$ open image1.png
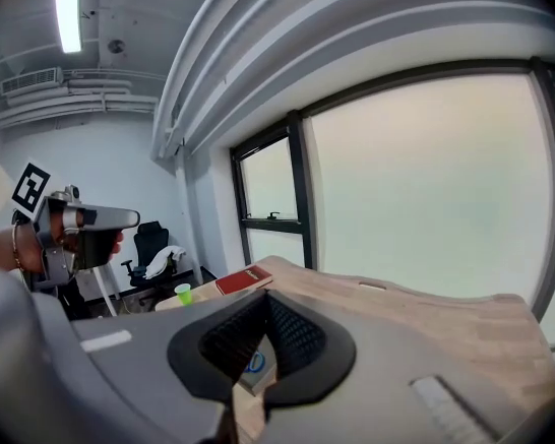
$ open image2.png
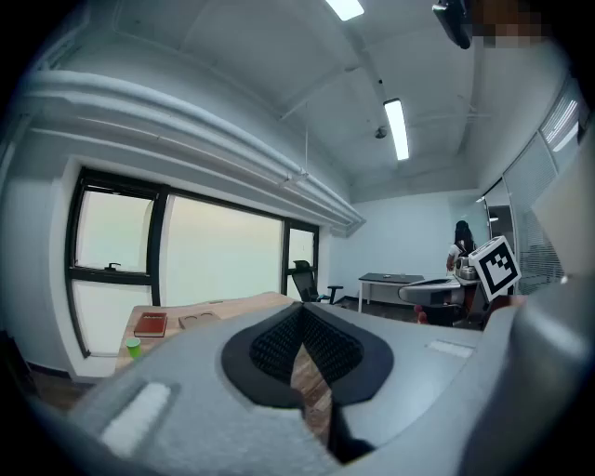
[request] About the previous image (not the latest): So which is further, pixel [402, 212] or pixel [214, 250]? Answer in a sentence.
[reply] Of pixel [402, 212] and pixel [214, 250], the one farther from the camera is pixel [214, 250].
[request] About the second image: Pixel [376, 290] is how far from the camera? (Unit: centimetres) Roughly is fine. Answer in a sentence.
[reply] The depth at pixel [376, 290] is 291 centimeters.
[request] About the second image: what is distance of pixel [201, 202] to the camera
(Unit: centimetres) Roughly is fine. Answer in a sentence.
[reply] Pixel [201, 202] sits 134 centimeters from the camera.
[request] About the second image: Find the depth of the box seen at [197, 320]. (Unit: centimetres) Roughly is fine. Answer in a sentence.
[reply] The camera is separated from the box seen at [197, 320] by 67 centimeters.
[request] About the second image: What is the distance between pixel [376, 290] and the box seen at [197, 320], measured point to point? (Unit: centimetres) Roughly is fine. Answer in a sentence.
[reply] The 3D distance between pixel [376, 290] and the box seen at [197, 320] comes to 338 centimeters.
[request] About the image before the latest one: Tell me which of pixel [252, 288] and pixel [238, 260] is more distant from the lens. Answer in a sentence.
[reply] From the camera's viewpoint, the farther of pixel [252, 288] and pixel [238, 260] is pixel [238, 260].
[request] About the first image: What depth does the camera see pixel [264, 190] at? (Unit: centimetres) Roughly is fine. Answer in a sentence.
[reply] The photo places pixel [264, 190] at a depth of 151 centimeters.
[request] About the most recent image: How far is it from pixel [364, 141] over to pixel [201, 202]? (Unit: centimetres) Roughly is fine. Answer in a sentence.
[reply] The distance from pixel [364, 141] to pixel [201, 202] is 280 centimeters.
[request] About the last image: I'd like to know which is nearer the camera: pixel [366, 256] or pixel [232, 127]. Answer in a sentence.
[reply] Of pixel [366, 256] and pixel [232, 127], nearest the camera position is pixel [232, 127].
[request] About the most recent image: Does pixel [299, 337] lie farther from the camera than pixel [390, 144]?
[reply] no
